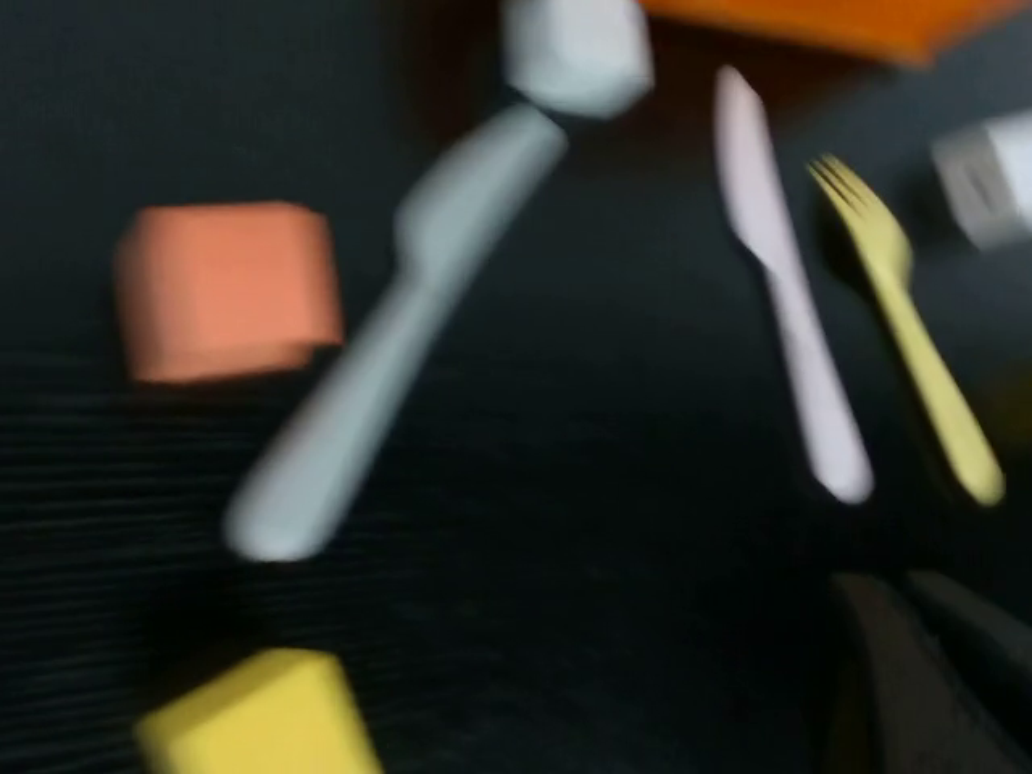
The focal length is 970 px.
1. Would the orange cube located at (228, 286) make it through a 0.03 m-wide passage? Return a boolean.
false
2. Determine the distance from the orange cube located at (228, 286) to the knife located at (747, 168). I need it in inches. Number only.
9.5
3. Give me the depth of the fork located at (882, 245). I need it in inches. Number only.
17.0
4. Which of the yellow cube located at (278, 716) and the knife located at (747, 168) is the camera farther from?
knife
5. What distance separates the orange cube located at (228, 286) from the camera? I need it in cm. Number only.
24.5
